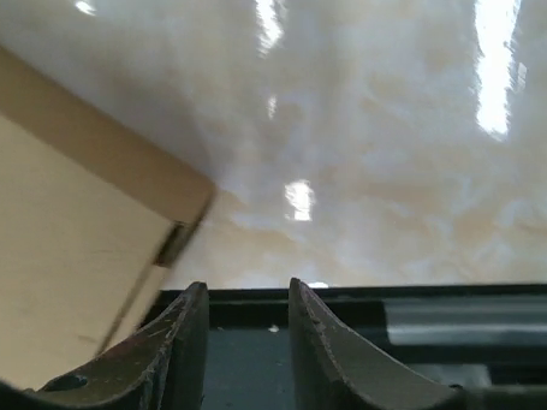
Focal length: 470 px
Question: Depth check: which is nearer the camera, the point at 251,386 or the point at 189,315?
Answer: the point at 189,315

Question: Would you say the point at 536,345 lies more than 10 centimeters from where the camera is? Reply YES or NO.
Answer: YES

Question: Please tell me the depth of the point at 48,328 as seen from the camera.
Answer: ~15.4 centimeters

Question: How far is the point at 301,61 from me, looking through this camera?
Answer: ~15.8 centimeters

Question: Work out how far the point at 223,406 is from the camera's viewpoint.
Answer: ~23.5 centimeters

Question: Find the distance between the point at 265,19 and the camera.
Answer: ~15.4 centimeters

